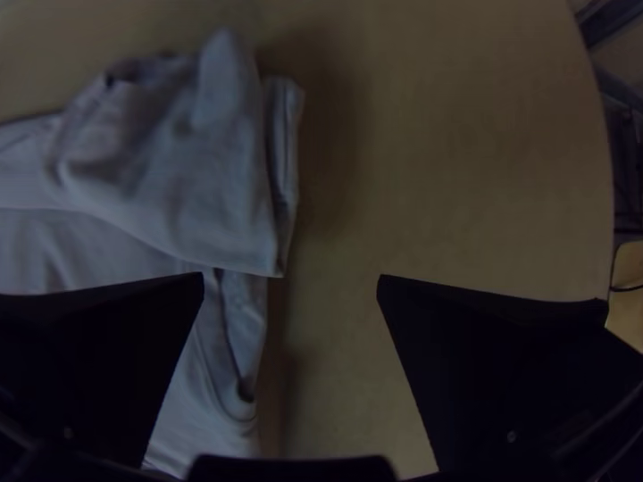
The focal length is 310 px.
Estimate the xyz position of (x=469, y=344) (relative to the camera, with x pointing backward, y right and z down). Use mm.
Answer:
(-65, 36, 26)

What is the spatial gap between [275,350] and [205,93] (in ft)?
0.555

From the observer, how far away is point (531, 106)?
195mm

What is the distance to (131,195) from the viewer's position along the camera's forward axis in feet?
0.489

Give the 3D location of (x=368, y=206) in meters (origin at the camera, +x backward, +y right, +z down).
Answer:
(-0.194, 0.030, -0.022)

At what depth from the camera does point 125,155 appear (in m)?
0.151

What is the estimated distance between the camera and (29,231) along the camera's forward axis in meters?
0.179

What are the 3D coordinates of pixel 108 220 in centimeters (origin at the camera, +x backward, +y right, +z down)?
(-15.7, -13.1, -0.9)

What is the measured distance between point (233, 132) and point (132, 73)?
119mm

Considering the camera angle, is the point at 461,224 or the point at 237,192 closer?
the point at 237,192

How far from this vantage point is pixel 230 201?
0.152 metres

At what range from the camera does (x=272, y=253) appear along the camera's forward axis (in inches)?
6.23

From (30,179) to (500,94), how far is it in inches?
14.78

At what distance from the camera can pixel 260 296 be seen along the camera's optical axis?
0.182m

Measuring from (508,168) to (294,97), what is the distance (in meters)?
0.165

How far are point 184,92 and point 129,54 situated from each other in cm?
8.6

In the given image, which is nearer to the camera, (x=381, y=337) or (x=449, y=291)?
(x=449, y=291)

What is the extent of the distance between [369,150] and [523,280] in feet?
0.526

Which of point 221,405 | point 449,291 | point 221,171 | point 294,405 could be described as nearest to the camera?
point 449,291

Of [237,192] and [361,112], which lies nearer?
[237,192]

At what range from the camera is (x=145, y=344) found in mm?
70

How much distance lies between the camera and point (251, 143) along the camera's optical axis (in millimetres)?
148

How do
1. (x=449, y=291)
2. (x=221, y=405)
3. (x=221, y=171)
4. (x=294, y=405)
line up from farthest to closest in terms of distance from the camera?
(x=294, y=405) → (x=221, y=405) → (x=221, y=171) → (x=449, y=291)
